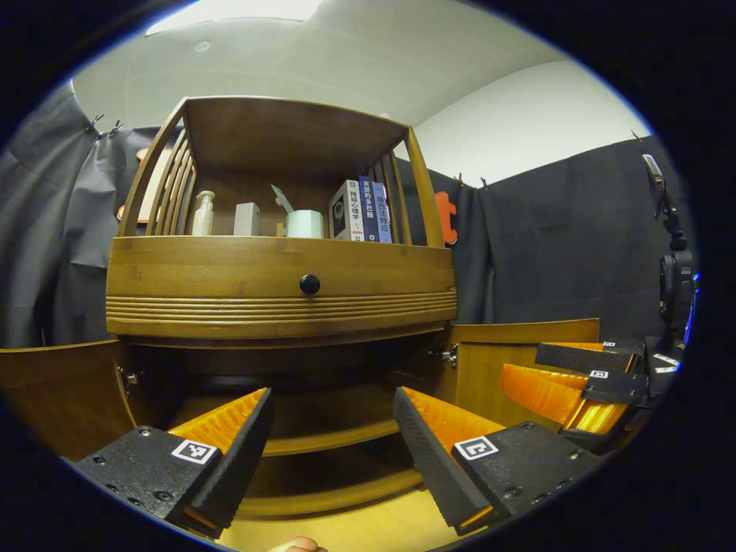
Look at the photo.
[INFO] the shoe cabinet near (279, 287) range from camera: 11 in
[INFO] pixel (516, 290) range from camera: 39 in
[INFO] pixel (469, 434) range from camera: 3 in
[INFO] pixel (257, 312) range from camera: 10 in
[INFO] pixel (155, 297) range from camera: 8 in
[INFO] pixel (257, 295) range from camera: 10 in
